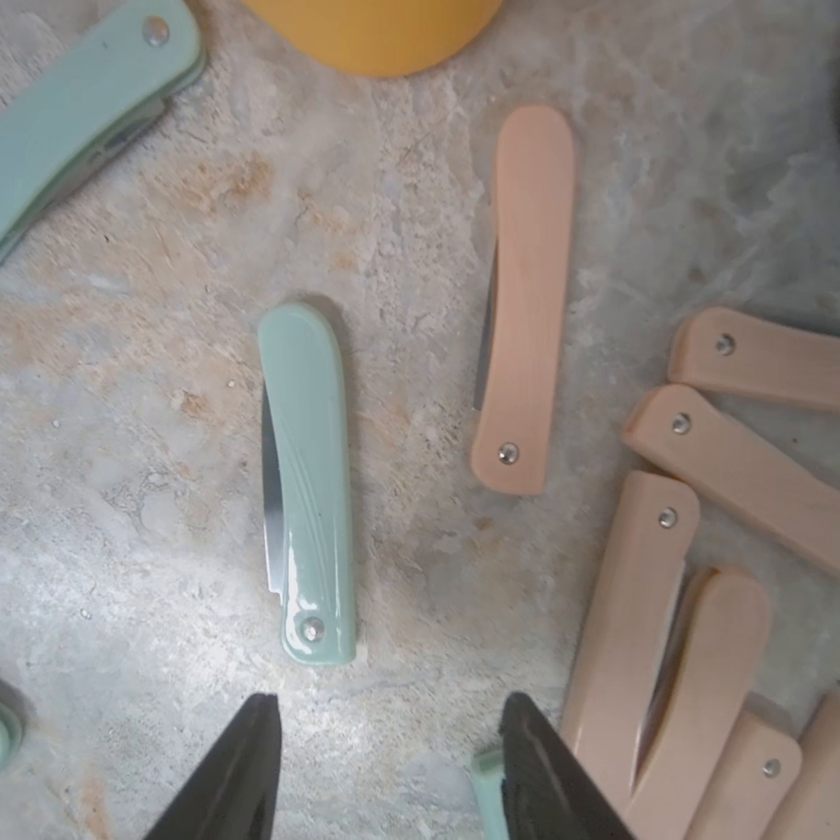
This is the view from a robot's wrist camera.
- What's the actual width across the teal knife at column 307, row 479?
- That'd be about 1.0 inches.
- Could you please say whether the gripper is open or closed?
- The gripper is open, with a clear gap between its two dark fingers.
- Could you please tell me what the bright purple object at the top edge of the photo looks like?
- The object at the top edge is actually yellow-orange rather than purple, and it has a smooth, rounded edge.
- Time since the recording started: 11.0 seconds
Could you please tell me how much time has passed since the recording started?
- 11.0 seconds have passed since the recording started.
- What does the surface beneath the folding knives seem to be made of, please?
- It appears to be made of stone, or something with a stone-like finish.
